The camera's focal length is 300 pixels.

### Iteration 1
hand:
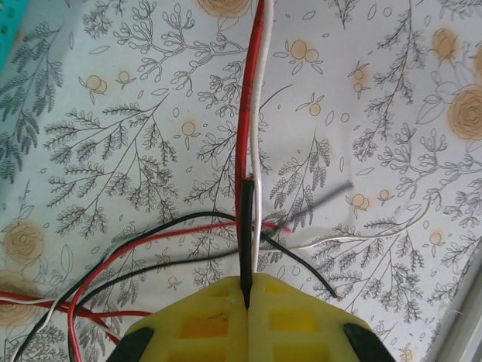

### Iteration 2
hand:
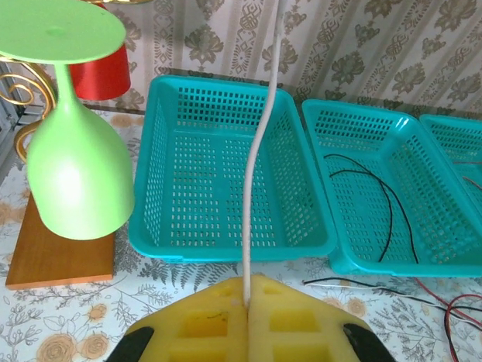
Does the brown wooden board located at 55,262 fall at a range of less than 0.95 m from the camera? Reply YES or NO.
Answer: YES
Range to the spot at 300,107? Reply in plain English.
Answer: I'd say 0.647 m.
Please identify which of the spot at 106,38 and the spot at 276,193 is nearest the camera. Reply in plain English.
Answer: Looks like the spot at 106,38.
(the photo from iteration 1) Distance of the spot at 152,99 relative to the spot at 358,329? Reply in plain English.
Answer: Straight line: 0.187 m.
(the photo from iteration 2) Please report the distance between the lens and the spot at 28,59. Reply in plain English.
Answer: I'd say 0.144 m.
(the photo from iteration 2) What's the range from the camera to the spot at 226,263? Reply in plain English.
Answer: Depth: 0.454 m.
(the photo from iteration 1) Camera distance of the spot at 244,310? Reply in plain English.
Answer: Roughly 0.071 m.
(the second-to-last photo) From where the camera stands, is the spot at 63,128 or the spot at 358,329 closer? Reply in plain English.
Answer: I'd say the spot at 358,329.
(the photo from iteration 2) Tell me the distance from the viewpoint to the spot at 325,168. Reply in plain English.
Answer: That's 0.473 m.
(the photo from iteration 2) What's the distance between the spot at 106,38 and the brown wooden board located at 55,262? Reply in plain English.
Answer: I get 0.332 m.
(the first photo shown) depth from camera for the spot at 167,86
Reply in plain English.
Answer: Approximately 0.205 m.
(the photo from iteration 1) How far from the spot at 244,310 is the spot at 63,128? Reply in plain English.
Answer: It's about 0.190 m.
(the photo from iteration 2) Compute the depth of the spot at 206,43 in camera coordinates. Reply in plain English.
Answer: That's 0.534 m.
